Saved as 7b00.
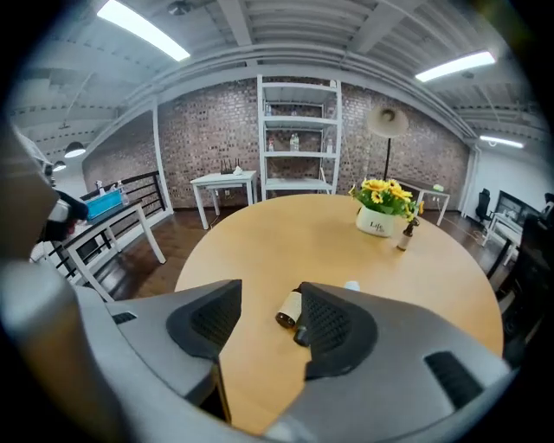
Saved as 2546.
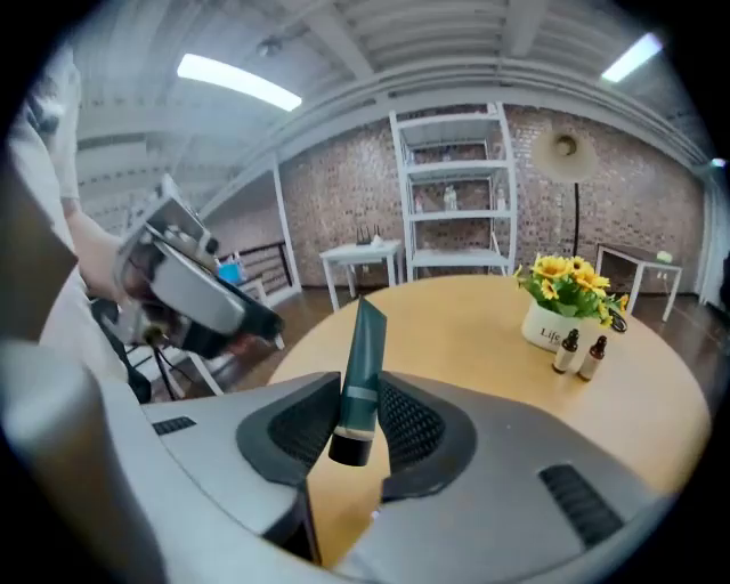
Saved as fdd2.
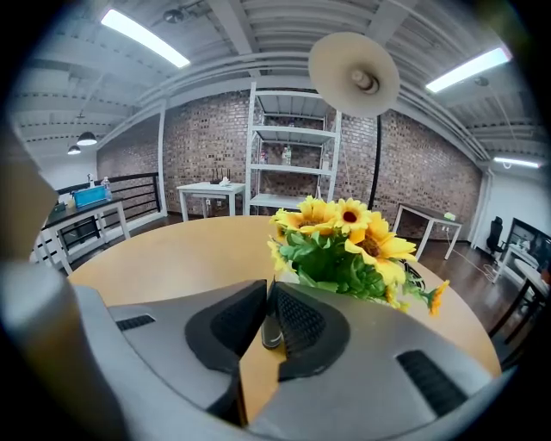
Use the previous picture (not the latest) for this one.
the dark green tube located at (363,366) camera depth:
10.8 centimetres
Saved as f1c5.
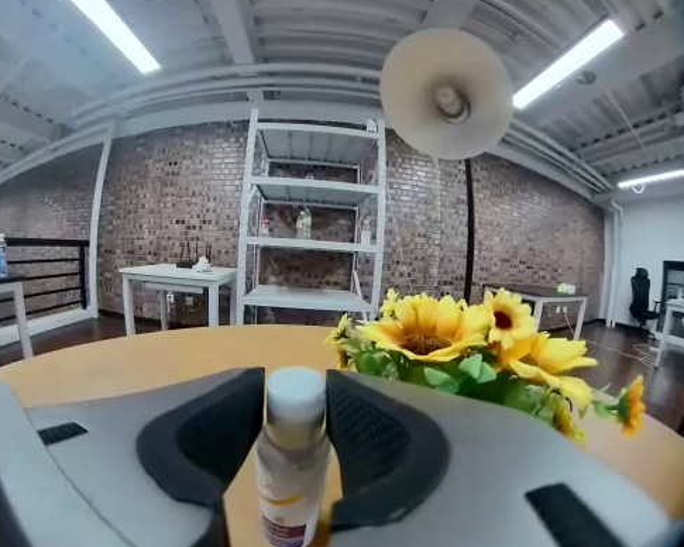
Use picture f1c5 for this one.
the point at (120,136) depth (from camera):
148.3 centimetres
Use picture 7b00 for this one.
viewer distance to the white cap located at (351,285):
19.2 centimetres
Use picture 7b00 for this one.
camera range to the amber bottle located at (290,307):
17.0 centimetres
